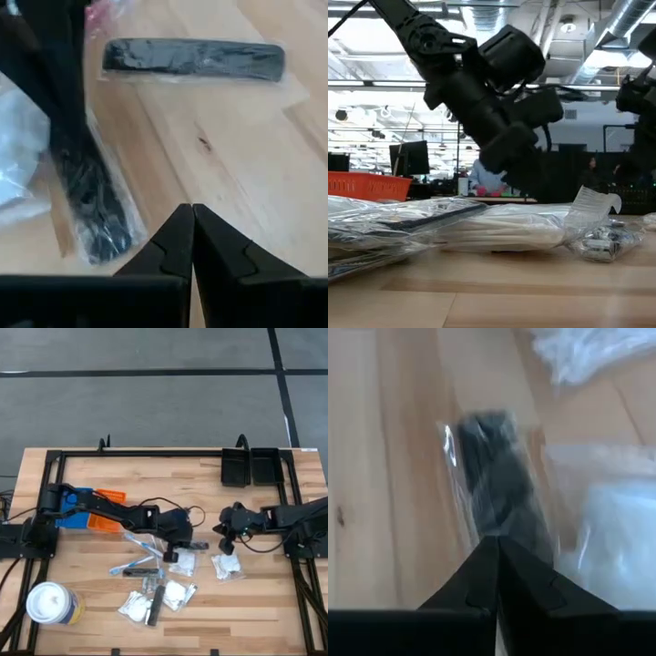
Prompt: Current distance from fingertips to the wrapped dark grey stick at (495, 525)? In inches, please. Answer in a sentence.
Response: The Euclidean distance from the gripper fingertips to the wrapped dark grey stick at (495, 525) is 0.8 inches.

